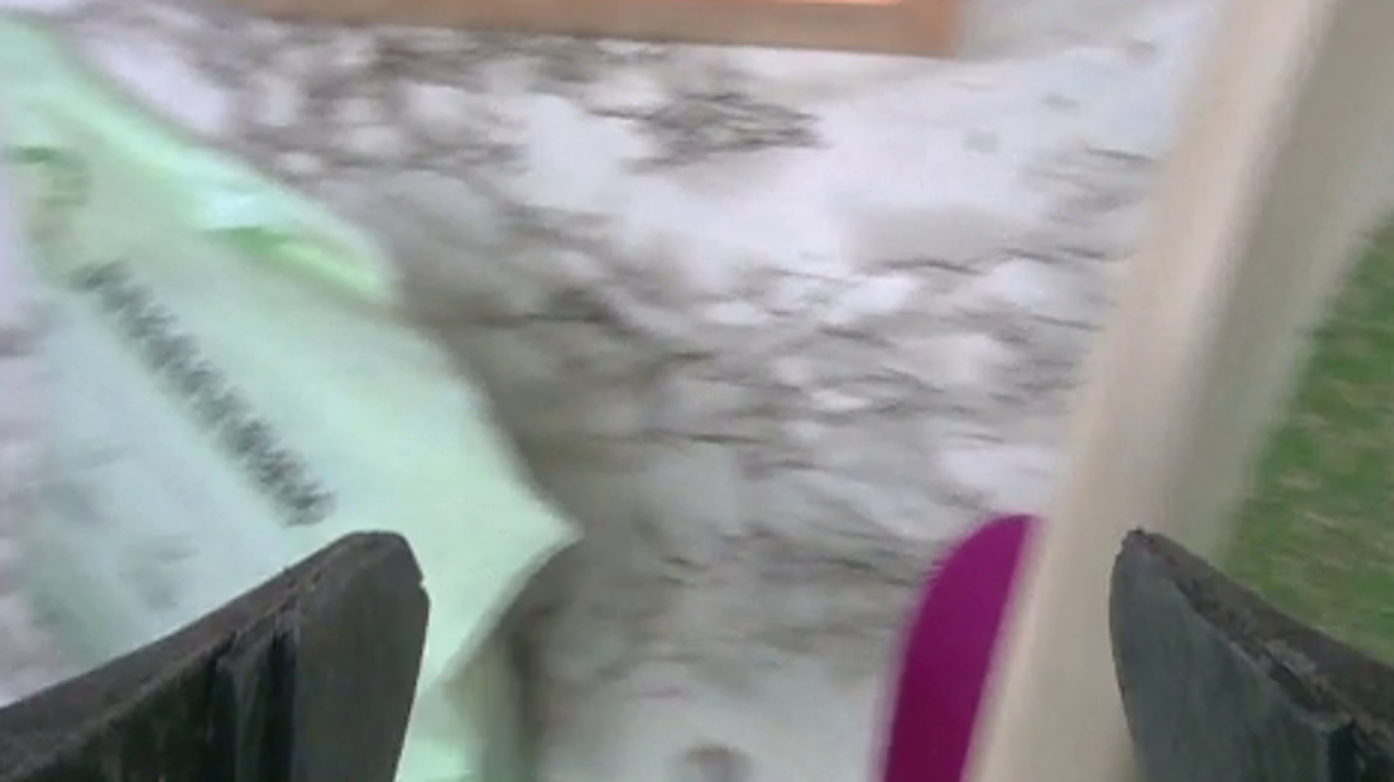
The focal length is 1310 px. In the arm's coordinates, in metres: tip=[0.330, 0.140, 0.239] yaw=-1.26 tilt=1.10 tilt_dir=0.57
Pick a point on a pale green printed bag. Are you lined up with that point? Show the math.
Pale green printed bag: pixel (265, 414)
Spot straight below the gripper: (1077, 581)
Gap right in the image ~ -0.189 m
Gap up in the image ~ 0.043 m
Image right, in the arm's axes = (cos(yaw), sin(yaw)) = (cos(-1.26), sin(-1.26)) = (0.306, -0.952)
Image up, in the arm's axes = (-sin(yaw), cos(yaw)) = (0.952, 0.306)
Move = gap right * image right + gap up * image up = -0.189 * (0.306, -0.952) + 0.043 * (0.952, 0.306) = (-0.017, 0.193) m
Goal = tip + move = (0.330, 0.140) + (-0.017, 0.193) = (0.313, 0.333) m
Length of the move = sqrt((-0.017)**2 + 0.193**2) = 0.194 m
Lined up (within 0.02 m)? 0.194 >= 0.02, so no
